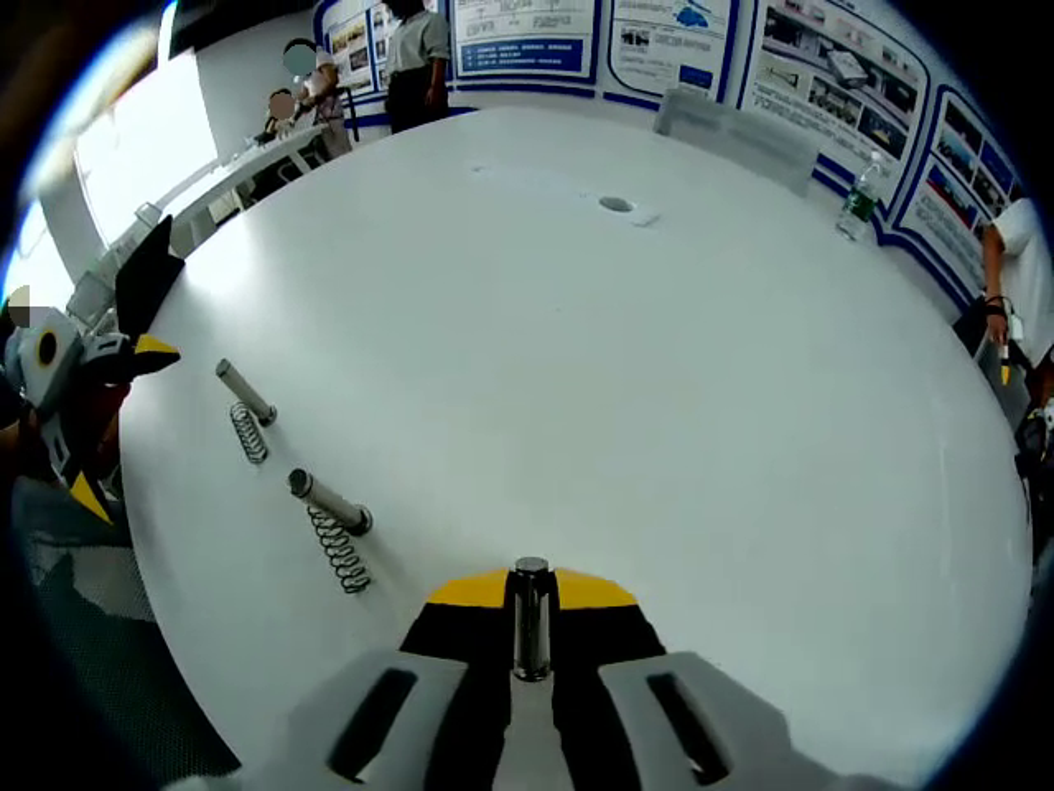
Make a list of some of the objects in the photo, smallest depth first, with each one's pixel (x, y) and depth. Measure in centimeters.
metal spring: [351, 571], 14.1 cm
metal spring: [249, 435], 17.4 cm

